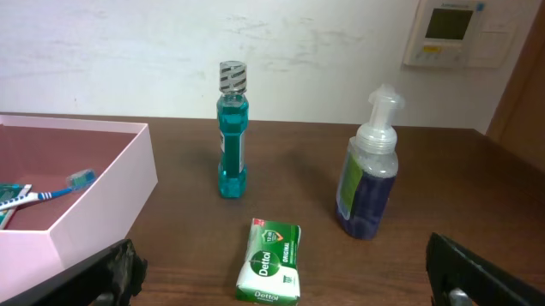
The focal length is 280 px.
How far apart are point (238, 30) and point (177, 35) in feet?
0.385

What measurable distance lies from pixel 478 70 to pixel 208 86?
1.920 ft

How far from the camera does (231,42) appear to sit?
544mm

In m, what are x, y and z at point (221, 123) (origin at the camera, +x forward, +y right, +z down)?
(0.330, -0.060, -0.035)

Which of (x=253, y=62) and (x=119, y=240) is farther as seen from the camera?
(x=253, y=62)

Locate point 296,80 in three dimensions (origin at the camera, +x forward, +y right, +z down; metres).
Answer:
(0.591, 0.051, -0.155)

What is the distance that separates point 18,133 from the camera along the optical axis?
0.359 metres

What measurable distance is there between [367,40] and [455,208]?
351mm

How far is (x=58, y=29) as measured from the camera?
0.513 m

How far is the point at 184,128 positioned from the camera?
0.573 metres

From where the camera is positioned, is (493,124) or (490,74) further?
(493,124)

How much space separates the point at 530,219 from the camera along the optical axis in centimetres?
39.1

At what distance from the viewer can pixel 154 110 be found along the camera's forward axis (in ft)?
1.991

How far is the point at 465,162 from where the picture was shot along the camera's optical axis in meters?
0.527

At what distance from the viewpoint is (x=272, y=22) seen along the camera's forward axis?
0.530 metres

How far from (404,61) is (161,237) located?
1.839 ft

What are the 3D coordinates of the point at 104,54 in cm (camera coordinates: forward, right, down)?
(54.0, -33.1, -19.4)

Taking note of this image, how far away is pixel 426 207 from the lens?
0.400m

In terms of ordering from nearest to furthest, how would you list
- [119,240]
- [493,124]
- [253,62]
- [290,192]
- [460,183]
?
[119,240], [290,192], [460,183], [253,62], [493,124]

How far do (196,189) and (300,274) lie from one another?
192 millimetres

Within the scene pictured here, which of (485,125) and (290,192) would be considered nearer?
(290,192)

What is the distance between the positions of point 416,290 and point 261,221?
17.2 cm

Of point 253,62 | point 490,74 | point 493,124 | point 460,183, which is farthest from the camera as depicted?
point 493,124
